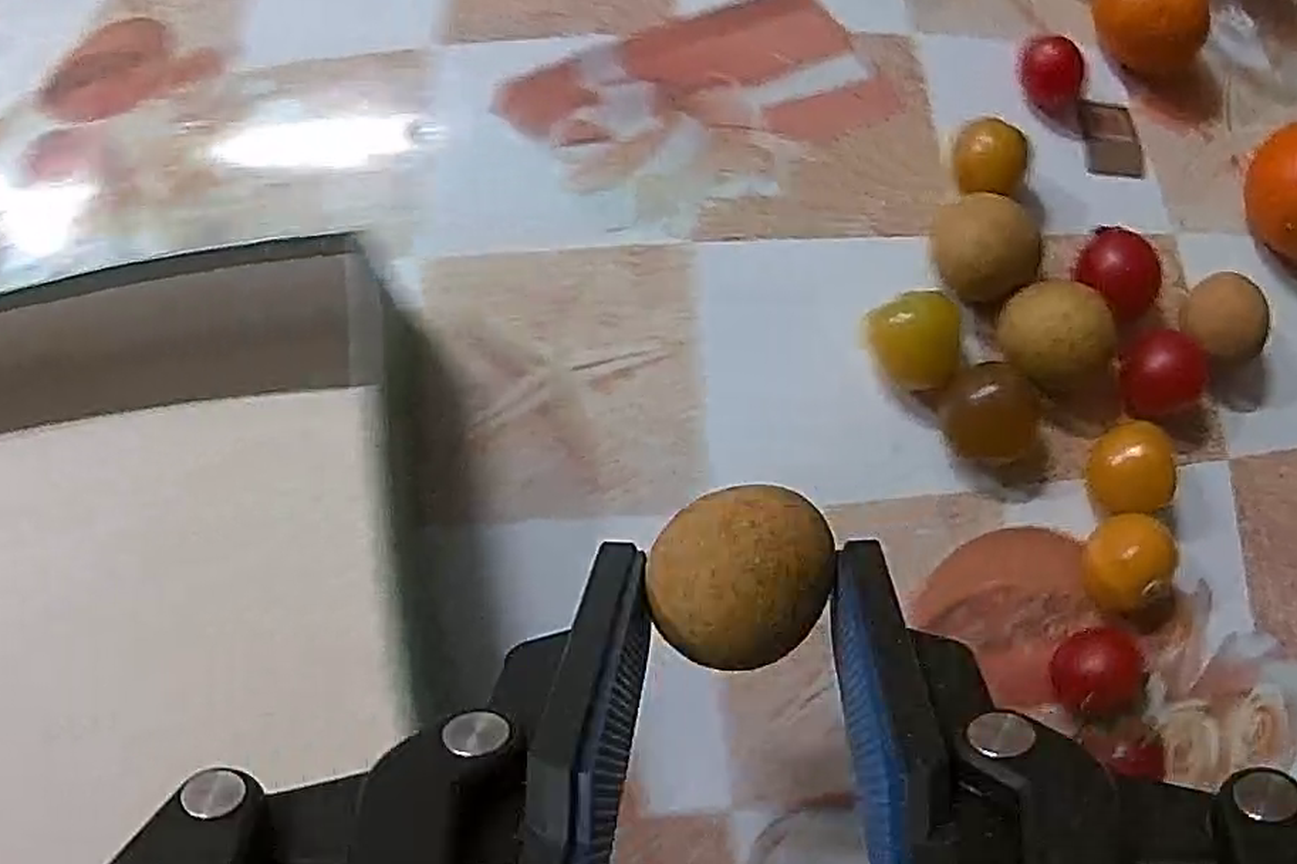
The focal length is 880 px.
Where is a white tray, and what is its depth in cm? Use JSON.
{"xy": [94, 610], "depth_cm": 15.9}
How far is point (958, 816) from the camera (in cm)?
7.2
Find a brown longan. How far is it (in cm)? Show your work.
Pixel: (740, 577)
Edge pixels: (645, 579), (831, 579)
Size in the image = 831 - 645 = 186 px
Real size: about 2.5 cm
Depth = focal length * real size / size in the image = 880 * 2.5 / 186 = 11.8 cm
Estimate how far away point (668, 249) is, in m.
0.21
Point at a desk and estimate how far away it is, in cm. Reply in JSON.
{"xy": [591, 84], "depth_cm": 22.0}
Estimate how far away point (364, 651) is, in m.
0.17
